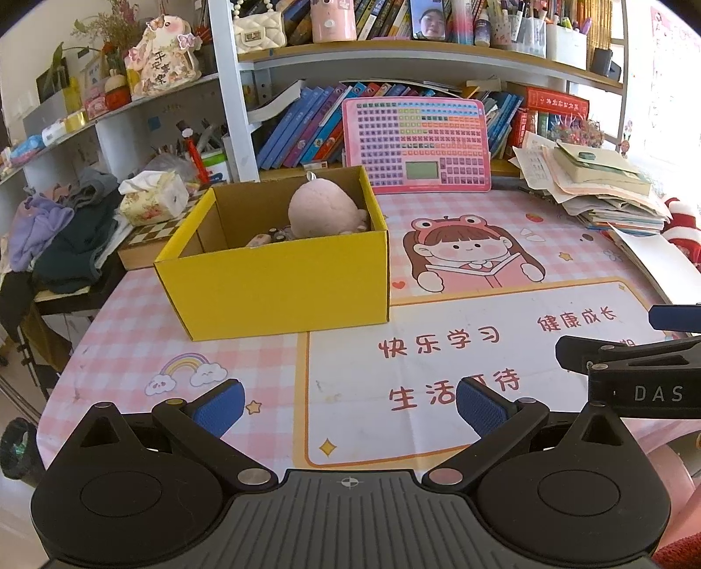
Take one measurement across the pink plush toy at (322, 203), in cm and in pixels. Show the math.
Real size ≈ 8.4 cm
Edge pixels: (288, 207), (353, 201)
Apparent size = √((353 - 288)² + (207 - 201)²) = 65 px
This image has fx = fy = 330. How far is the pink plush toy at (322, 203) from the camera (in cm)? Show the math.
Depth = focal length × real size / apparent size = 330 × 8.4 / 65 = 42.6 cm
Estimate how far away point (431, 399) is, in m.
0.293
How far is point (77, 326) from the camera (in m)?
0.848
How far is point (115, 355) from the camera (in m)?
0.357
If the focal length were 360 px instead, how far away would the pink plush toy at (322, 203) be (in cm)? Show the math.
Depth = focal length × real size / apparent size = 360 × 8.4 / 65 = 46.5 cm
